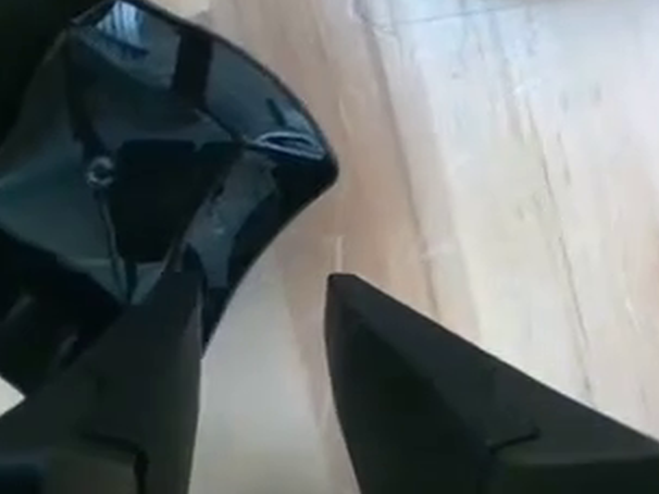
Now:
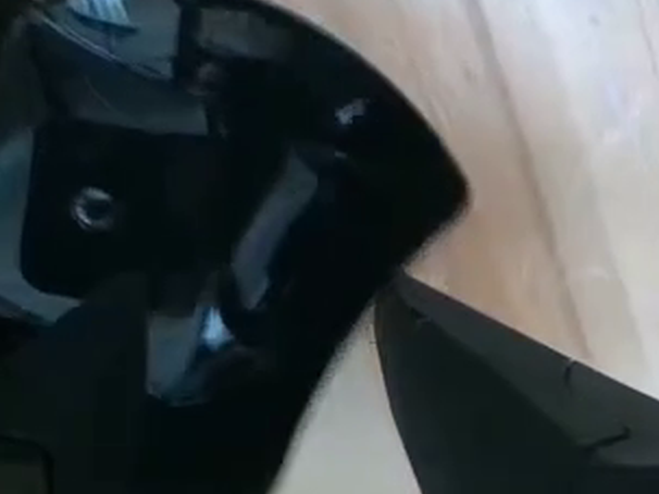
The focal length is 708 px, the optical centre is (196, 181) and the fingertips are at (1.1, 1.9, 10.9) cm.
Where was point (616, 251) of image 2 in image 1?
[461, 236]
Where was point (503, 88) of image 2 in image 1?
[392, 116]
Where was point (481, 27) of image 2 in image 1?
[380, 72]
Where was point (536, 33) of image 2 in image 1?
[416, 80]
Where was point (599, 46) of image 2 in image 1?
[457, 94]
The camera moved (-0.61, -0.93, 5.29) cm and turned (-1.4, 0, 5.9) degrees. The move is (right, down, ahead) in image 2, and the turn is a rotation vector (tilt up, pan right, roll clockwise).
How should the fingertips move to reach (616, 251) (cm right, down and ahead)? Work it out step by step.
Match in image 1: (461, 236)
Lens distortion: small
With the camera's turn undone = (461, 236) rotated by (1.4, 0, -5.9) degrees = (464, 191)
Shift in x = 464 - 616 = -152 px
Pixels from centre = 464 - 196 = 268 px
Depth = (focal length × move right - pixels from centre × move ahead) / shift = (708 × (-0.61) - 268 × 5.29) / (-152) = (-431.88 - 1417.72) / (-152) = -1849.6 / (-152) = 12.2 cm
Right of the camera = (x - centre x) × depth / focal length = (616 - 196) × 12.2 / 708 = 7.2 cm
Down from the camera = (y - centre y) × depth / focal length = (251 - 181) × 12.2 / 708 = 1.2 cm
From the fingertips = (right, down, depth) - fingertips = (7.2, 1.2, 12.2) - (1.1, 1.9, 10.9) = (6.1, -0.7, 1.3) cm
Between the fingers? no
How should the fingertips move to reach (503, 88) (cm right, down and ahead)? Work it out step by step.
Match in image 1: (392, 116)
Lens distortion: small
With the camera's turn undone = (392, 116) rotated by (1.4, 0, -5.9) degrees = (384, 79)
Shift in x = 384 - 503 = -119 px
Pixels from centre = 384 - 196 = 188 px
Depth = (focal length × move right - pixels from centre × move ahead) / shift = (708 × (-0.61) - 188 × 5.29) / (-119) = (-431.88 - 994.52) / (-119) = -1426.4 / (-119) = 12.0 cm
Right of the camera = (x - centre x) × depth / focal length = (503 - 196) × 12.0 / 708 = 5.2 cm
Down from the camera = (y - centre y) × depth / focal length = (88 - 181) × 12.0 / 708 = -1.6 cm
From the fingertips = (right, down, depth) - fingertips = (5.2, -1.6, 12.0) - (1.1, 1.9, 10.9) = (4.1, -3.5, 1.1) cm
Between the fingers? no
